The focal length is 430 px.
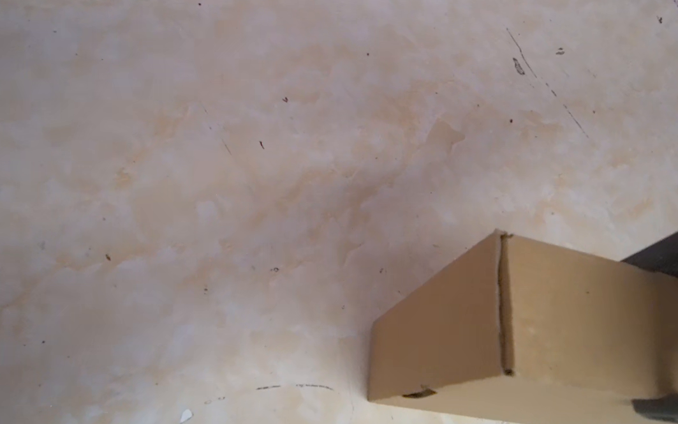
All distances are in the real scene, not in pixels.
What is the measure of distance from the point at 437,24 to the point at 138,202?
337mm

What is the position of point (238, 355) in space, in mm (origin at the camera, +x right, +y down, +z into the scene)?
(-61, 84, 262)

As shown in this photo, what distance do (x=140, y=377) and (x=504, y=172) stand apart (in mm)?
329

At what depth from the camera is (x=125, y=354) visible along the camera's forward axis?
0.813 ft

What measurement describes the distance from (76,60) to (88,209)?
0.113m

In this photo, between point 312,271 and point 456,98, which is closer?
point 312,271

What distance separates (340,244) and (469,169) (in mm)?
145

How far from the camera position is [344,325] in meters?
0.288

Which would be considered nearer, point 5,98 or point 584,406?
point 584,406

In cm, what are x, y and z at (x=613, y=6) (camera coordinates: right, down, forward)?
(36.7, -25.2, 59.0)

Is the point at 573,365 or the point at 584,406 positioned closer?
the point at 573,365

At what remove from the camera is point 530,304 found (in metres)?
0.145

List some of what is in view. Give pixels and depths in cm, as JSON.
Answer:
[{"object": "box", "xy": [573, 333], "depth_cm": 14.4}]

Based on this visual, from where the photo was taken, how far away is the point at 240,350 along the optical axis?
0.264 metres

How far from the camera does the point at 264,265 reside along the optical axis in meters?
0.294

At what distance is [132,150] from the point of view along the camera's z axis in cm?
31.1

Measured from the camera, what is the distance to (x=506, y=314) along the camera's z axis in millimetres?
144

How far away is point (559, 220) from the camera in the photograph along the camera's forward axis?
0.385m
